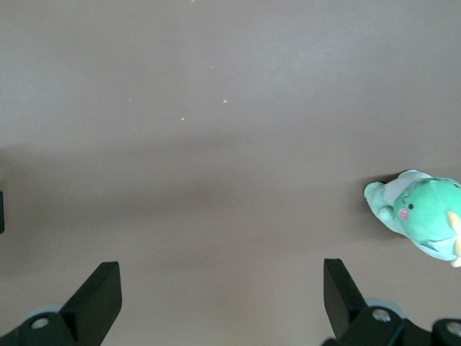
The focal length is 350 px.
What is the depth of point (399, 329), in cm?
9.9
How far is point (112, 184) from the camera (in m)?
0.630
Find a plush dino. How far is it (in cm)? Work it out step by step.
Pixel: (426, 215)
Edge pixels: (406, 236), (446, 178)
Apparent size = √((446 - 406)² + (236 - 178)²) = 70 px
Actual size ≈ 9.8 cm
Distance = focal length · actual size / apparent size = 350 · 9.8 / 70 = 49.0 cm
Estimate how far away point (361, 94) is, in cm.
60.1
